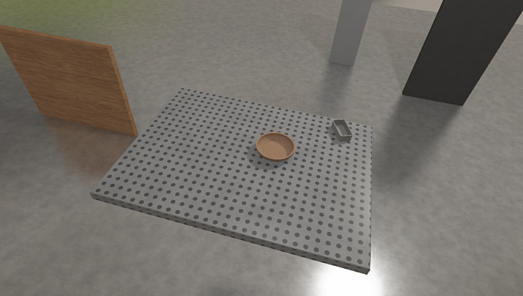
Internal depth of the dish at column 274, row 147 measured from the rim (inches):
0.9 inches
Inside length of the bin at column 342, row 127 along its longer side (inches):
3.1 inches
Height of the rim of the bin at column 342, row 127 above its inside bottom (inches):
0.9 inches
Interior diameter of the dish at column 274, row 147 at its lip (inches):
4.3 inches
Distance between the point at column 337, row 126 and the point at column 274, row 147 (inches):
9.7 inches
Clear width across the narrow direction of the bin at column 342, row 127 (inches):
1.5 inches
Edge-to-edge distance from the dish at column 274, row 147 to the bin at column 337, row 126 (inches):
6.1 inches
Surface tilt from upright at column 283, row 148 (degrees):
89 degrees
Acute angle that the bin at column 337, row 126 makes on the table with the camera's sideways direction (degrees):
81 degrees
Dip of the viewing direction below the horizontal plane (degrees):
44 degrees
